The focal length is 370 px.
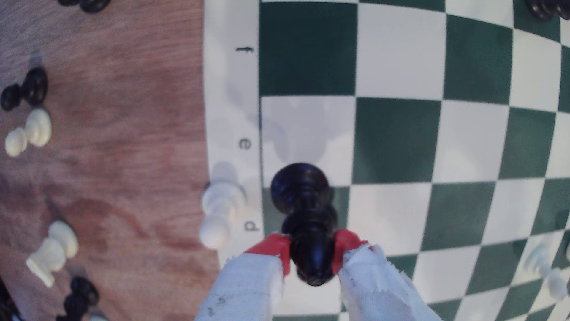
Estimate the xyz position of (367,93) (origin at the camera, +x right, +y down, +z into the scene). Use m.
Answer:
(0.027, -0.029, 0.140)

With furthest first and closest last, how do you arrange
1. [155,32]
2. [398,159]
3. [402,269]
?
[402,269] → [398,159] → [155,32]

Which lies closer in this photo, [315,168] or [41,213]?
[315,168]

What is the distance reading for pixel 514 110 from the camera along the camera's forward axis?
0.14 metres

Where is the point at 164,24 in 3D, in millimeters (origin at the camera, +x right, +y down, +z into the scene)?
(-53, -57, 126)

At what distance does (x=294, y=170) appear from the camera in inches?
5.10

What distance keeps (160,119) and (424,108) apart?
10.9cm

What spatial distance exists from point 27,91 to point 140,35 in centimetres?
6.6

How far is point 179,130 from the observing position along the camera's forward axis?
14.3 centimetres

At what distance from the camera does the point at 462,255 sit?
17.1cm

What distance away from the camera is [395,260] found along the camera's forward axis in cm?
17.0

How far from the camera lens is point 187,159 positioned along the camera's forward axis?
0.484ft

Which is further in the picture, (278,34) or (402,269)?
(402,269)

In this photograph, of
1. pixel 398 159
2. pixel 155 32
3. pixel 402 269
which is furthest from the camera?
pixel 402 269

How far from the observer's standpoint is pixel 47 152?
0.14m

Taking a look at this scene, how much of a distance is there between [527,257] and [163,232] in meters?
0.21

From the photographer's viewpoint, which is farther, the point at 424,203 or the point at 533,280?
the point at 533,280

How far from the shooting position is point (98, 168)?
147 mm

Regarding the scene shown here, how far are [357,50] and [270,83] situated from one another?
0.04 m

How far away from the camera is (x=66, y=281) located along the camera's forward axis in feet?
0.57

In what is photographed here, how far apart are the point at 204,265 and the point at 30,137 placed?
0.365 ft

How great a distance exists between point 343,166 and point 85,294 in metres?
0.16

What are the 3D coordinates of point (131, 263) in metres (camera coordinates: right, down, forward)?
(-0.088, 0.050, 0.168)
